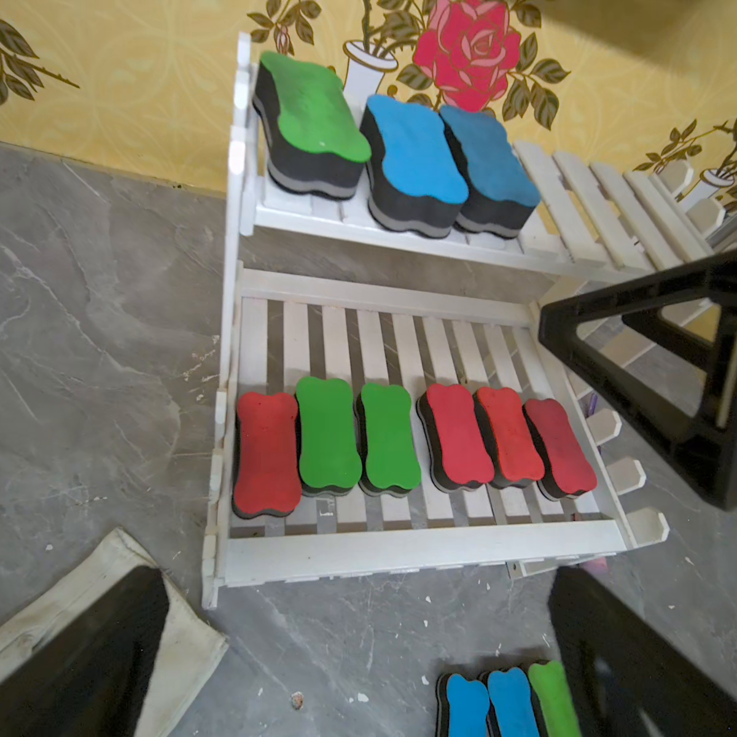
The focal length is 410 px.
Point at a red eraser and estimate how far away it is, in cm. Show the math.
Pixel: (269, 489)
Edge pixels: (267, 395), (267, 513)
Size in the image = 513 - 395 = 118 px
Real size ≈ 6.6 cm
Distance from the camera = focal length × real size / size in the image = 410 × 6.6 / 118 = 22.9 cm
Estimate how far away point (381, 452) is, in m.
0.27
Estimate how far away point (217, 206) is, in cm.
55.7
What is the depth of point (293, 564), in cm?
22.4
